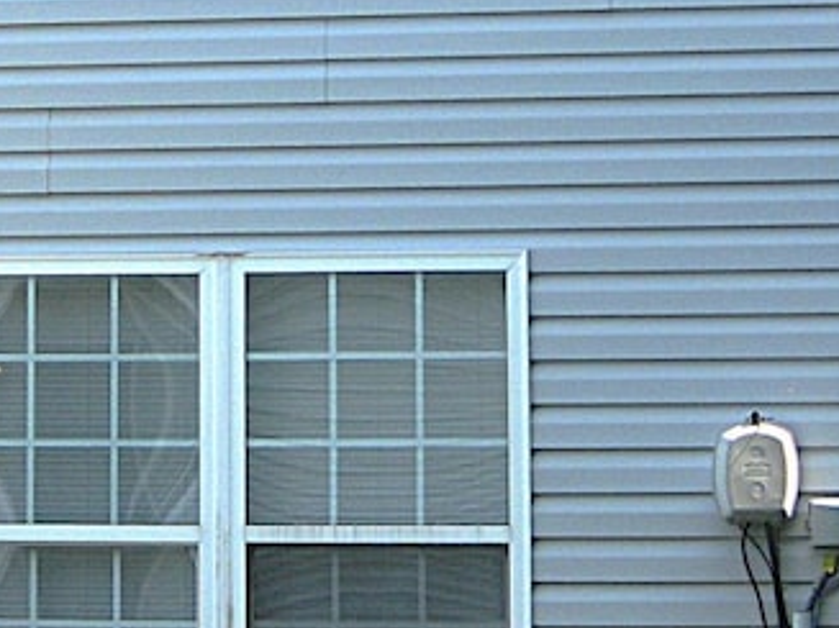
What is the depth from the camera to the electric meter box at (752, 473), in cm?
680.9
